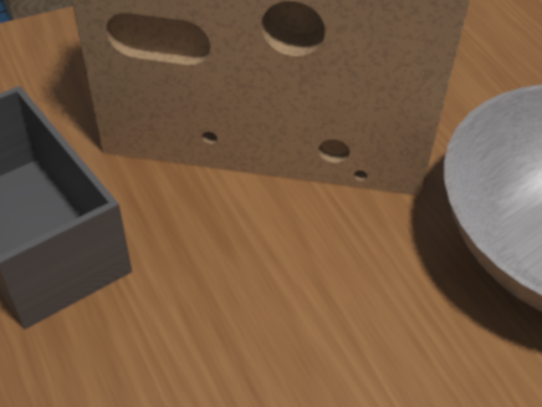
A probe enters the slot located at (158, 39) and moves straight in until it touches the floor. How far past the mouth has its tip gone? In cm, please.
0.6 cm
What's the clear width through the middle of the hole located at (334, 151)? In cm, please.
1.7 cm
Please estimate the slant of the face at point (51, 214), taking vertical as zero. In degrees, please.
90 deg
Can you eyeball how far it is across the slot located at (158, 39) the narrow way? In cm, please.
2.5 cm
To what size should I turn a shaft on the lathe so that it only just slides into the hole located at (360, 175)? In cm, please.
0.8 cm
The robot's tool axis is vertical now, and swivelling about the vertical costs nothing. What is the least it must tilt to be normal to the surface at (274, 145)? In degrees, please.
90 deg
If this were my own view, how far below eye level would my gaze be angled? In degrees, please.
48 deg
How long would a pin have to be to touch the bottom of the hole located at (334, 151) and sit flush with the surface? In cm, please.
0.6 cm
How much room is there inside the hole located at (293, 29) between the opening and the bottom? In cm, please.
1.7 cm
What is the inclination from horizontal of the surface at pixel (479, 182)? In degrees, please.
48 deg
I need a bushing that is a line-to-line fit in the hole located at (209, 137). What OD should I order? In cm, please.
0.8 cm
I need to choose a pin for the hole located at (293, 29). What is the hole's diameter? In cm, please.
2.9 cm
